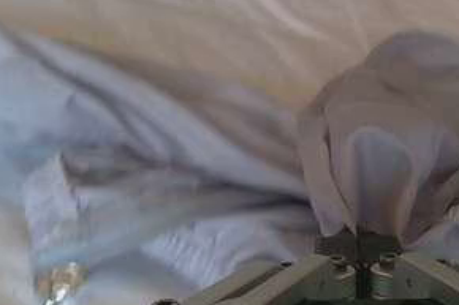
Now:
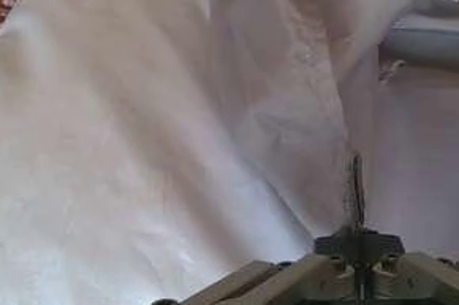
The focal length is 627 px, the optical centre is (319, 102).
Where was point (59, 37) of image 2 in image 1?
out of view
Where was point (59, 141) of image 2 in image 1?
out of view
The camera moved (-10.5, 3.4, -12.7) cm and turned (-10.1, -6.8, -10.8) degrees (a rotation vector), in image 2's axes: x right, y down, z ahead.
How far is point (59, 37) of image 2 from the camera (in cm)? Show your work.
In image 1: out of view, so can't triangulate
Estimated depth ≈ 29.3 cm
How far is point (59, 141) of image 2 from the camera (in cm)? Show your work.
In image 1: out of view, so can't triangulate
Estimated depth ≈ 25.0 cm
